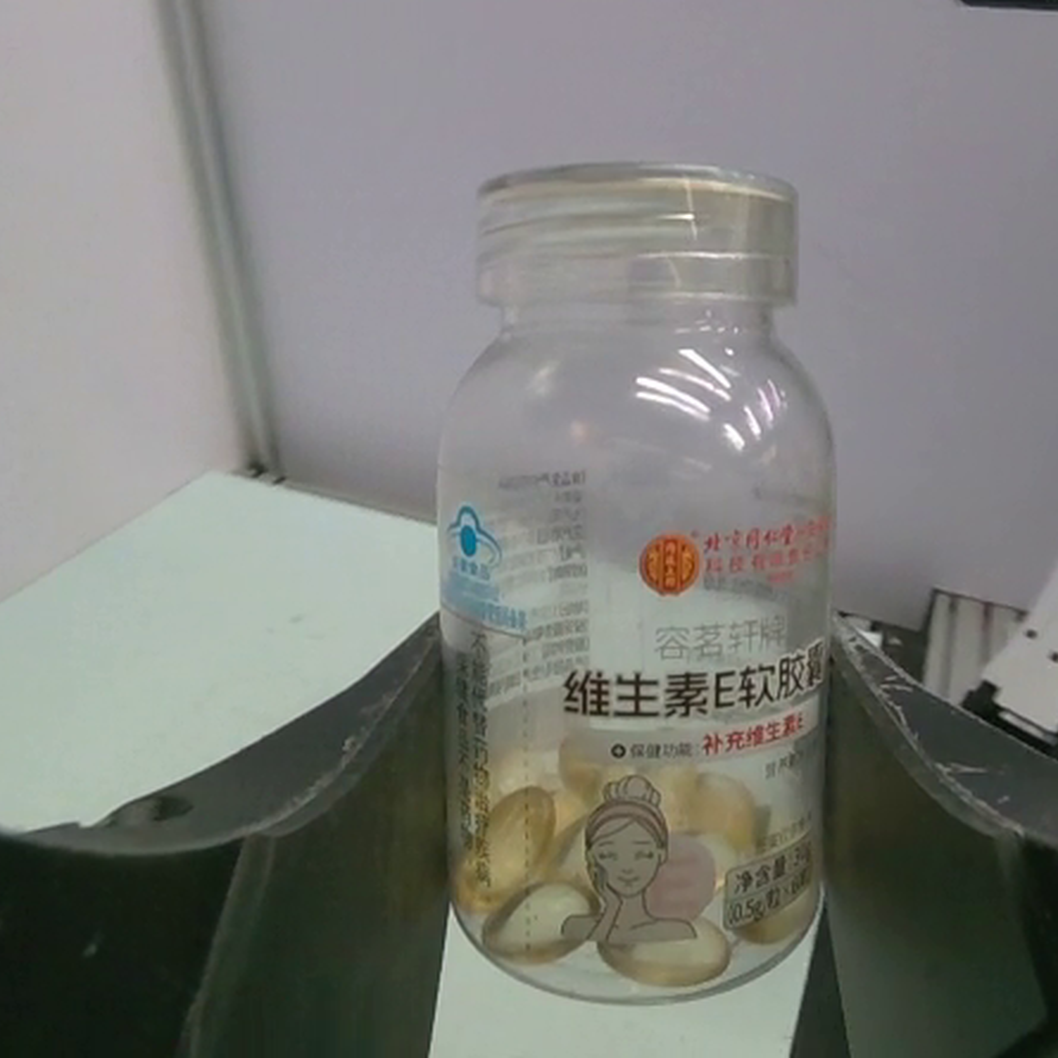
1. If you measured the jar @ x=635, y=607 with a tape, what would you get along its longest side?
99 mm
2. In the real world, how wide is the jar @ x=635, y=607?
49 mm
3. How far from the camera would you say the jar @ x=635, y=607 is?
107 mm
